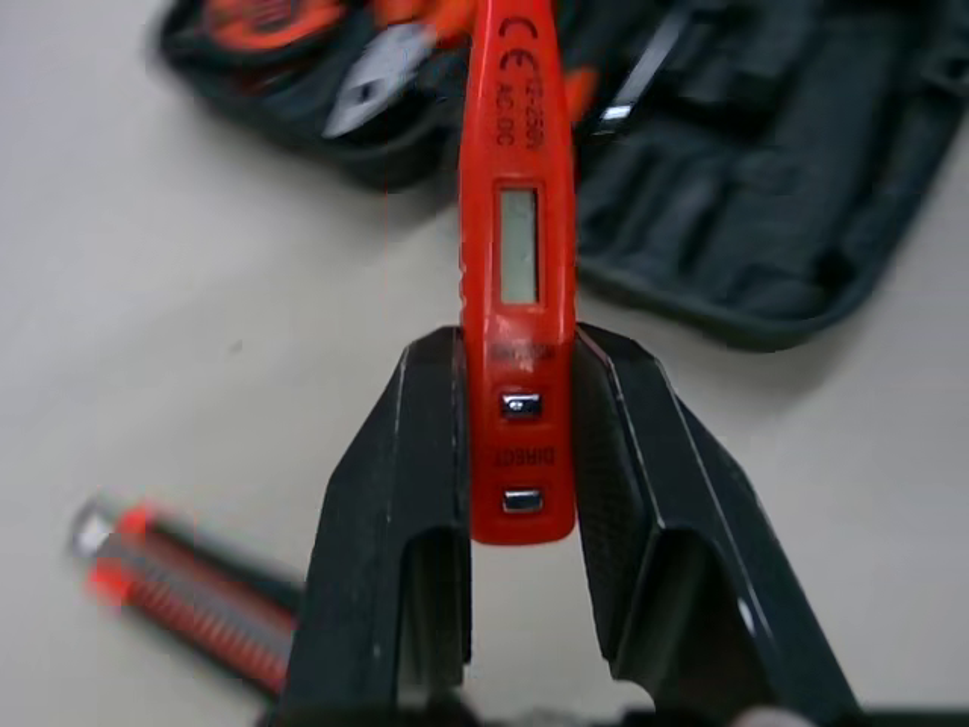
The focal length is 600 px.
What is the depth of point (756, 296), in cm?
18.2
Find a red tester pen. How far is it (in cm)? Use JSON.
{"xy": [521, 182], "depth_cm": 9.3}
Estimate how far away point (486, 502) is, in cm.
8.7
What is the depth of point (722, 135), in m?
0.207
